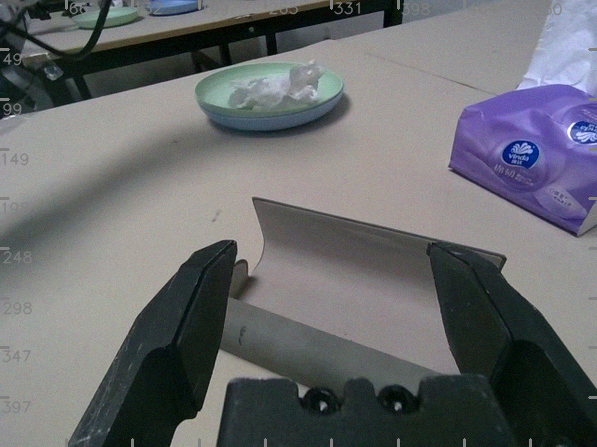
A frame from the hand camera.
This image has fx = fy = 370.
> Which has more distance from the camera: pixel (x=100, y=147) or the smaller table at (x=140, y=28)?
The smaller table at (x=140, y=28).
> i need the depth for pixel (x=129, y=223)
315 millimetres.
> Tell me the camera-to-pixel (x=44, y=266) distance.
278 millimetres.
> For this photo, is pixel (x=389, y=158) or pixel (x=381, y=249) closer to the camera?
Pixel (x=381, y=249).
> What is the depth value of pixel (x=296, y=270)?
256 millimetres.
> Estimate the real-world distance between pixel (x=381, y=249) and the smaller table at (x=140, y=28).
1079 millimetres.
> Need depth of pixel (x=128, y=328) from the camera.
230 millimetres.
